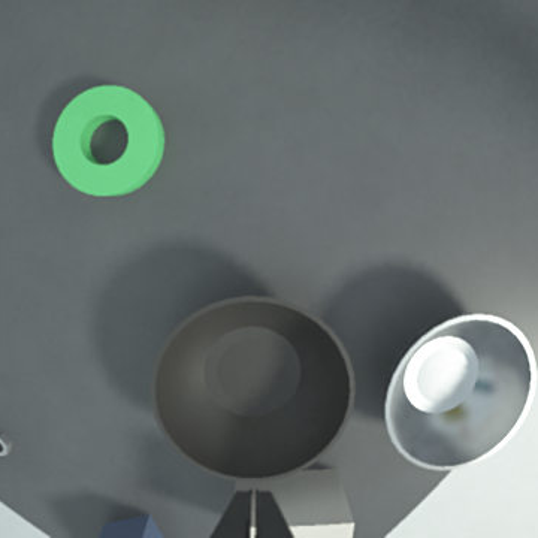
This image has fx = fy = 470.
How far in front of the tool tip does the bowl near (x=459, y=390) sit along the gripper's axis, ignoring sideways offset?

Around 18.4 cm.

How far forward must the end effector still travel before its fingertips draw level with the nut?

Around 17.2 cm.

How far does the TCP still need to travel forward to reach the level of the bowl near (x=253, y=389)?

Around 17.9 cm.

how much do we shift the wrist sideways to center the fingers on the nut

19.8 cm to the left.

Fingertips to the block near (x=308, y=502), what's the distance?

Around 18.0 cm.

